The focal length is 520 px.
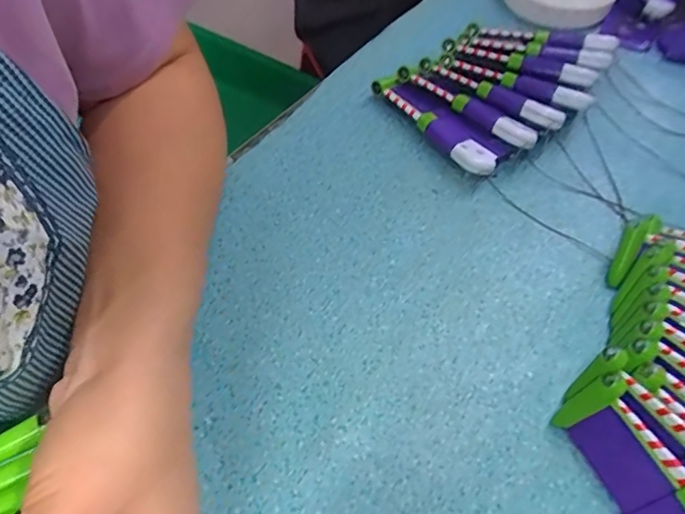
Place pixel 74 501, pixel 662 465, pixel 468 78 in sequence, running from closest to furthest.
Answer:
pixel 74 501, pixel 662 465, pixel 468 78

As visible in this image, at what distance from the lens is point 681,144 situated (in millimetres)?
428

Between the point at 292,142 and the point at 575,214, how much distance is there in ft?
0.695

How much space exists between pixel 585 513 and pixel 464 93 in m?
0.291

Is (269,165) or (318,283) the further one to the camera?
(269,165)

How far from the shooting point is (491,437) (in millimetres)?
271

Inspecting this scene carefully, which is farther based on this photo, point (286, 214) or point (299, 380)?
point (286, 214)

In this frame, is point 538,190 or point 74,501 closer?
point 74,501

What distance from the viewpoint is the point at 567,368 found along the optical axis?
297 millimetres

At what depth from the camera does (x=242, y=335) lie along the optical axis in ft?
0.988

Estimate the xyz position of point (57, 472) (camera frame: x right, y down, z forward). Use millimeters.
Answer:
(-92, 69, 168)

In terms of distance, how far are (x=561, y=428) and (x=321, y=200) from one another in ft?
0.667

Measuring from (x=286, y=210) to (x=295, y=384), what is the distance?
123 mm

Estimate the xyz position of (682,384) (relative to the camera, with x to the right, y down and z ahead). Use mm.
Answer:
(167, 62, 255)

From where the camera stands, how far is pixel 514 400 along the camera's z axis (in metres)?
0.284

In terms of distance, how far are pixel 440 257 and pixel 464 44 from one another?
204 millimetres

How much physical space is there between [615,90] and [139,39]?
1.225 ft

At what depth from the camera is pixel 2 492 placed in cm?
18.4

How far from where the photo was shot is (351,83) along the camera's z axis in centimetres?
43.4

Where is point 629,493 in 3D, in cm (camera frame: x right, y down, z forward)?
(13.7, 11.3, 24.8)

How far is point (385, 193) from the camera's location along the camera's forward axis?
0.364m

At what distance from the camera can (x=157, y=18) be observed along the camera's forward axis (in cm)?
27.3

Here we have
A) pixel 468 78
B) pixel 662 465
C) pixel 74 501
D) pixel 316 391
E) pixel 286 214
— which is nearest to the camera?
pixel 74 501
